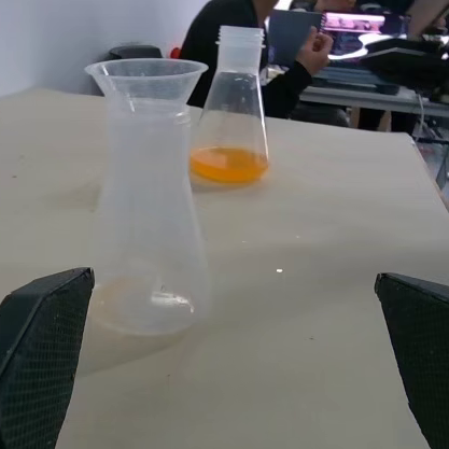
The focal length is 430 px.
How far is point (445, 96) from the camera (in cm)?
34.8
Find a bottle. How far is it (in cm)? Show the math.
Location: (230, 142)
Edges: (229, 27), (229, 182)
Apparent size = 182 − 27 = 155 px
Physical size ≈ 14.4 cm
Distance = focal length × physical size ÷ apparent size = 430 × 14.4 ÷ 155 = 39.9 cm
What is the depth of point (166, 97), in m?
0.191
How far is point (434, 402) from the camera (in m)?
0.077
